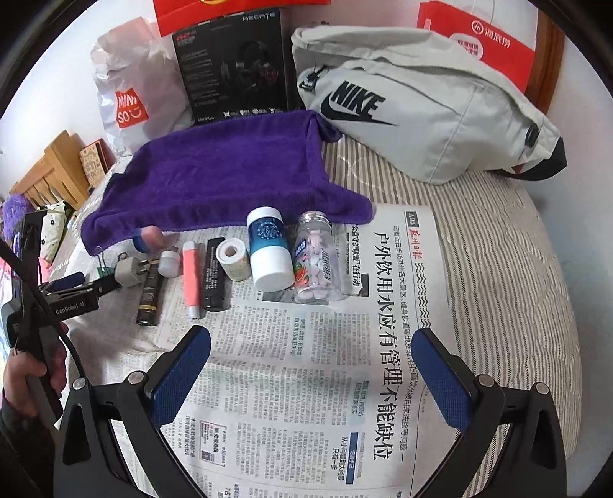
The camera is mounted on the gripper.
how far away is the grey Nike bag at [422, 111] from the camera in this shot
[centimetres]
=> roughly 21.0 centimeters
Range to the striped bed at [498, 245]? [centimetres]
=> roughly 23.0 centimeters
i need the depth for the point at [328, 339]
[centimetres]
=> roughly 18.5 centimeters
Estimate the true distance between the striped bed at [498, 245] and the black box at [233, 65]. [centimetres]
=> roughly 50.9 centimeters
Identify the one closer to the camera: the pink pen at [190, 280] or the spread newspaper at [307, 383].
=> the spread newspaper
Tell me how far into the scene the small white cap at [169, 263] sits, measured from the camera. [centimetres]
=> roughly 21.0 centimeters
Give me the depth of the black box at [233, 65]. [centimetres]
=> roughly 29.8 centimeters
